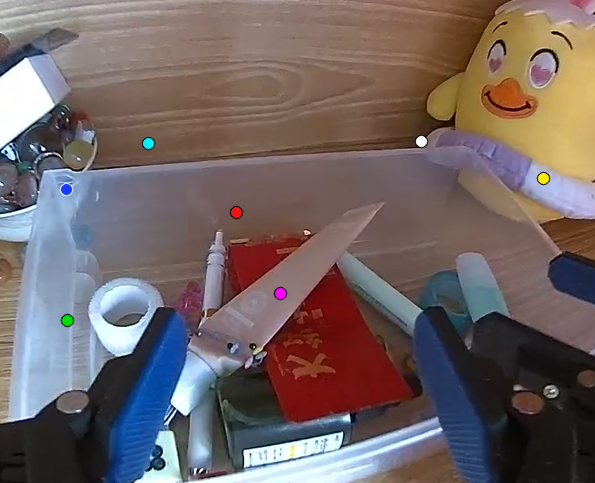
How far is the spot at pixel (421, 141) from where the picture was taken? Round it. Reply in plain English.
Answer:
Roughly 16 inches.
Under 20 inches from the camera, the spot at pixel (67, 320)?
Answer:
Yes.
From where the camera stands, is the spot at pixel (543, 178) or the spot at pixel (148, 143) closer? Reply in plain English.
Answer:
That's the spot at pixel (543, 178).
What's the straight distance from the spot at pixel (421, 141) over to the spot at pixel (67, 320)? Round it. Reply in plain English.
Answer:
That's roughly 14 inches.
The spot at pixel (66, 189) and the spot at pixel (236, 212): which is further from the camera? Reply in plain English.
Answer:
The spot at pixel (236, 212) is the more distant one.
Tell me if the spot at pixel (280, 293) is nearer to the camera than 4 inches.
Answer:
No.
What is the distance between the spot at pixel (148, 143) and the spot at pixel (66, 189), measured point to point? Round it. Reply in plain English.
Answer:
The distance is about 5 inches.
